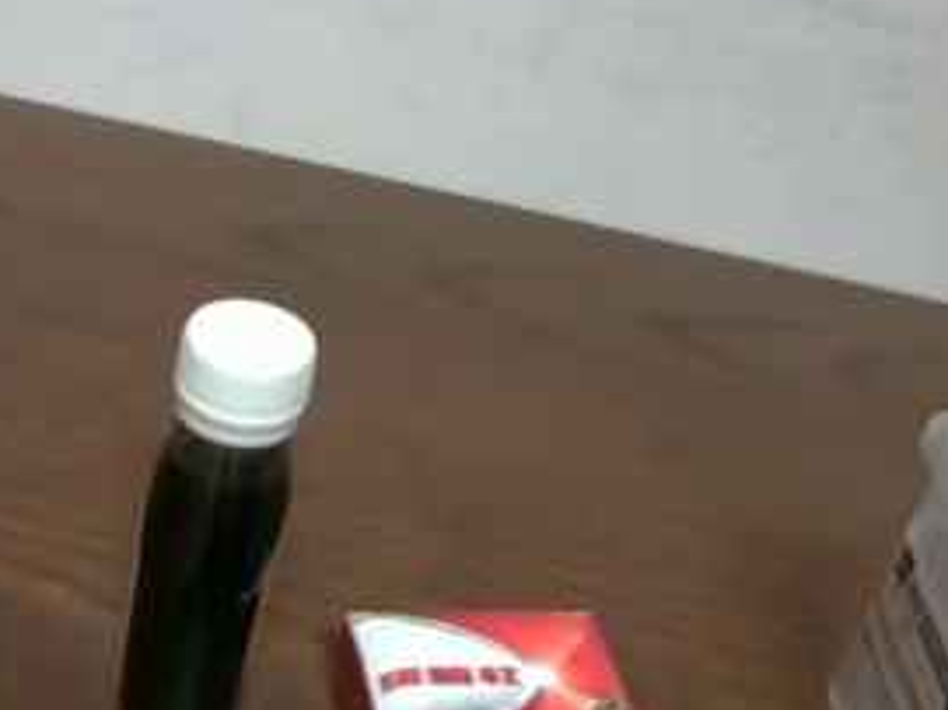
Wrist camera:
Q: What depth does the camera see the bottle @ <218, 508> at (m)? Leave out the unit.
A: 0.251
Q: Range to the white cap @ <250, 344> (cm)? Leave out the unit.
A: 23.9
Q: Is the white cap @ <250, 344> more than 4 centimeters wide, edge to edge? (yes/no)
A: No.
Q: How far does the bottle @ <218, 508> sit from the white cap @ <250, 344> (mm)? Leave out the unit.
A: 39
